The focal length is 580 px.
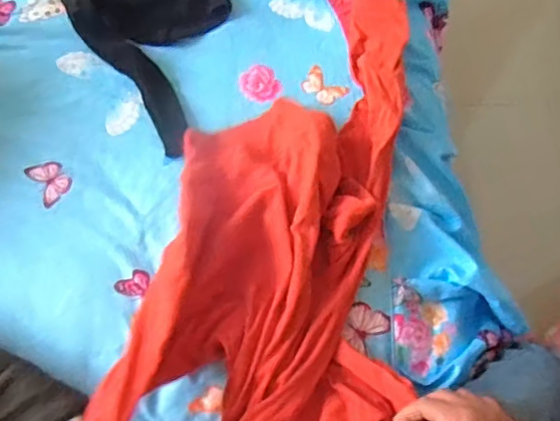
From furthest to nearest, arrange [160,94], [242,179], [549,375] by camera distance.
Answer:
[160,94], [242,179], [549,375]

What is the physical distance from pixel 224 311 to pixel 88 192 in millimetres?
228

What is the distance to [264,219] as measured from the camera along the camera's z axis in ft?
1.937

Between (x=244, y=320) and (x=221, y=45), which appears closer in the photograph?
(x=244, y=320)

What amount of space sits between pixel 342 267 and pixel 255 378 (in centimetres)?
14.1

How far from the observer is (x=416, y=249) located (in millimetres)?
633

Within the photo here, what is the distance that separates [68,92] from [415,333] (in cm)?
49.4

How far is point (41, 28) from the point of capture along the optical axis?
2.443 feet

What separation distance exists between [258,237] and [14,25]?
1.436 feet

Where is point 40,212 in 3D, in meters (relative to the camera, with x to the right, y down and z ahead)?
(-0.265, 0.004, 0.647)

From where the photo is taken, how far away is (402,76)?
678mm

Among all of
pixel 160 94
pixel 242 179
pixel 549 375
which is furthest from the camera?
pixel 160 94

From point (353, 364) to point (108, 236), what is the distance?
11.61 inches

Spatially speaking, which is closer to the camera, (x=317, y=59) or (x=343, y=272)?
(x=343, y=272)

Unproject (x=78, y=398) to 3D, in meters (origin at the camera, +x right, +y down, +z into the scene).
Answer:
(-0.196, 0.184, 0.560)

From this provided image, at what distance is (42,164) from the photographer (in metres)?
0.674

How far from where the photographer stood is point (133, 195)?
65.5cm

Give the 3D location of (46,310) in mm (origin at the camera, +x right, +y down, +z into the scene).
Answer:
(-242, 105, 601)

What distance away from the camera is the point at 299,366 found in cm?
55.2

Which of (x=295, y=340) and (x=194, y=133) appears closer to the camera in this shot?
(x=295, y=340)

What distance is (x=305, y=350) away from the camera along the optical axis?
55.7cm

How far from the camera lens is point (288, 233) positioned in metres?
0.582

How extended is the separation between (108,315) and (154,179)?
162mm
